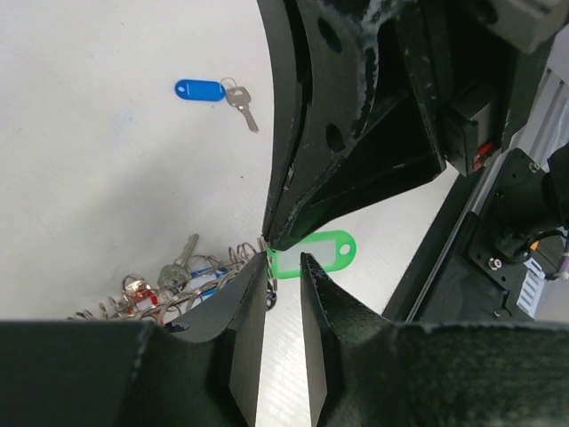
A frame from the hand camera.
> Please say if the silver key seen at (x=237, y=95) is on the left or right of the tool.
Left.
> How far forward of the tool tip is the silver key seen at (x=237, y=95), along the tool axis?
24.1 cm.
> Quick one: lateral offset from the jaws to the blue-tagged key seen at (x=188, y=89)?
9.3 cm to the left.
